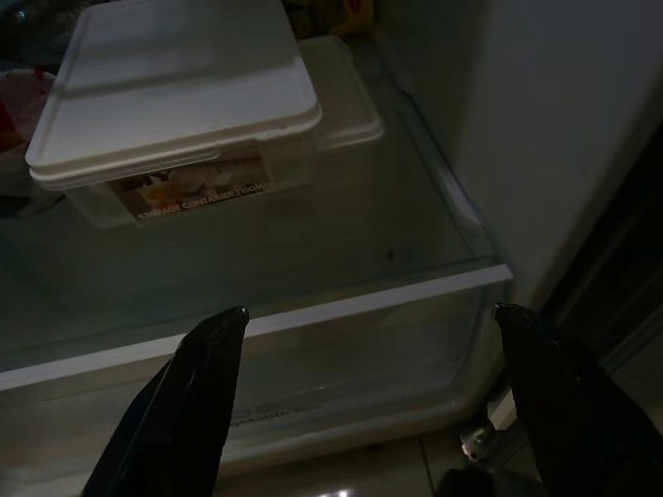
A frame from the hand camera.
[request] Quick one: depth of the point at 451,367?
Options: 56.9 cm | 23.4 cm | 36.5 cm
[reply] 36.5 cm
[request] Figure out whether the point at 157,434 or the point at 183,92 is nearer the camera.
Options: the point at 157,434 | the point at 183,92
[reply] the point at 157,434
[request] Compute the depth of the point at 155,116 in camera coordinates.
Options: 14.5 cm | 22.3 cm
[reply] 22.3 cm
